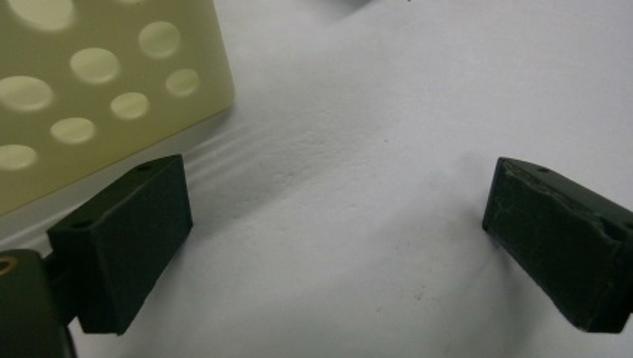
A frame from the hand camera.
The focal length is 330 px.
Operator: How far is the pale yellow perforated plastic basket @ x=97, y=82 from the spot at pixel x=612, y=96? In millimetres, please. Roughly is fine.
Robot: 170 mm
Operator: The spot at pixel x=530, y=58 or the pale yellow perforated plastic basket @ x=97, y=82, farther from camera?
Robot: The spot at pixel x=530, y=58
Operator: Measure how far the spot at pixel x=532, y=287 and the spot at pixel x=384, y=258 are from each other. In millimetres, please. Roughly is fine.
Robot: 42 mm
